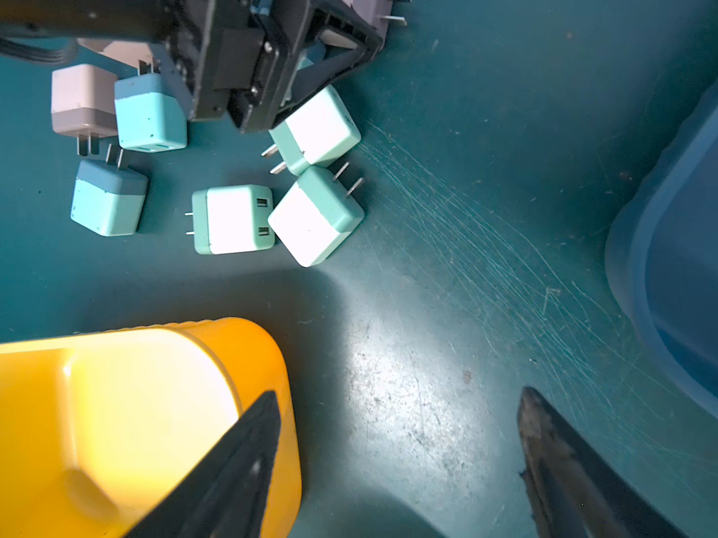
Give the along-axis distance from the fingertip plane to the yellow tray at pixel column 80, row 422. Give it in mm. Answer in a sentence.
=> Along the tool axis, the yellow tray at pixel column 80, row 422 sits beyond the tool tip by 116 millimeters.
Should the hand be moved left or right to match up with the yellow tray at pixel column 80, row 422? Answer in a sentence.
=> To bring the tool in line with the yellow tray at pixel column 80, row 422, nudge it left.
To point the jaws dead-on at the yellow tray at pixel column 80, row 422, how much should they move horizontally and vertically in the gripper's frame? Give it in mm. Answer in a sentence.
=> The in-plane displacement from the gripper axis to the yellow tray at pixel column 80, row 422 amounts to 264 millimeters to the left and 172 millimeters down.
